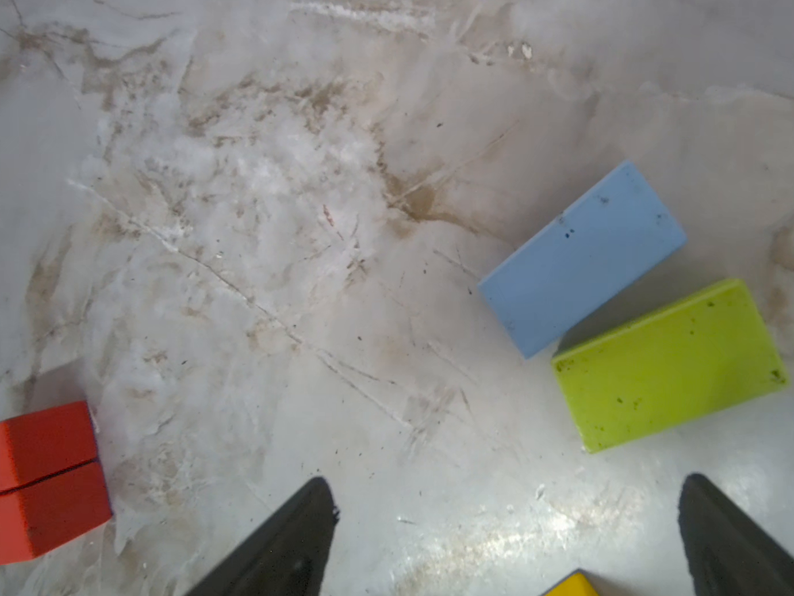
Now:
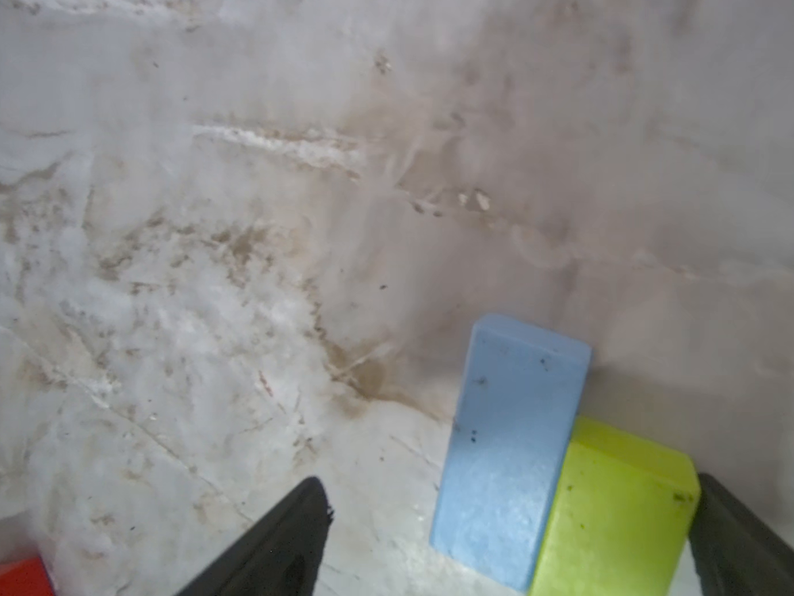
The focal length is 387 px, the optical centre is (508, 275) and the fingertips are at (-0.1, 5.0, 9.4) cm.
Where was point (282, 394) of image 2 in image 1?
[342, 223]
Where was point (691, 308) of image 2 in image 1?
[683, 124]
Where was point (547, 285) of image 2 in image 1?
[573, 114]
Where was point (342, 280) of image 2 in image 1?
[405, 122]
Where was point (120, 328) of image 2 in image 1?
[199, 177]
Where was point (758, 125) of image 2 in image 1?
out of view
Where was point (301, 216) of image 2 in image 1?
[376, 71]
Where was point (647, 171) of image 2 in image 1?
[654, 21]
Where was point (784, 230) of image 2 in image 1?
[752, 60]
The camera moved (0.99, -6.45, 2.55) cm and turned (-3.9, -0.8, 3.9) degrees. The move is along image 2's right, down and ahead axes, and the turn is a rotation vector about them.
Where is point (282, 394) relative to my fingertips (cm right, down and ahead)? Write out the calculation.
Match in image 1: (342, 223)
Lens distortion: small
Corrected for the turn = (342, 223) rotated by (3.9, 0.8, -3.9) degrees = (343, 208)
Shift in y = 208 - 394 = -186 px
Pixels from centre = 208 - 275 = -67 px
Depth = (focal length * move down - pixels from centre * move ahead) / shift = (387 * (-6.45) - (-67) * 2.55) / (-186) = (-2496.15 - (-170.85)) / (-186) = -2325.3 / (-186) = 12.5 cm
Right of the camera ~ -7.3 cm
Down from the camera ~ 3.6 cm
From the fingertips = (right, down, depth) - fingertips = (-7.3, 3.6, 12.5) - (-0.1, 5.0, 9.4) = (-7.2, -1.4, 3.1) cm
Is that point where the fingertips would close? no
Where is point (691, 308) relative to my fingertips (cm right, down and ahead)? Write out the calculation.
Match in image 1: (683, 124)
Lens distortion: small
Corrected for the turn = (683, 124) rotated by (3.9, 0.8, -3.9) degrees = (683, 79)
Shift in y = 79 - 308 = -229 px
Pixels from centre = 79 - 275 = -196 px
Depth = (focal length * move down - pixels from centre * move ahead) / shift = (387 * (-6.45) - (-196) * 2.55) / (-229) = (-2496.15 - (-499.8)) / (-229) = -1996.35 / (-229) = 8.7 cm
Right of the camera = (x - centre x) * depth / focal length = (691 - 508) * 8.7 / 387 = 4.1 cm
Down from the camera = (y - centre y) * depth / focal length = (308 - 275) * 8.7 / 387 = 0.7 cm
From the fingertips = (right, down, depth) - fingertips = (4.1, 0.7, 8.7) - (-0.1, 5.0, 9.4) = (4.2, -4.3, -0.7) cm
Is that point where the fingertips would close? no
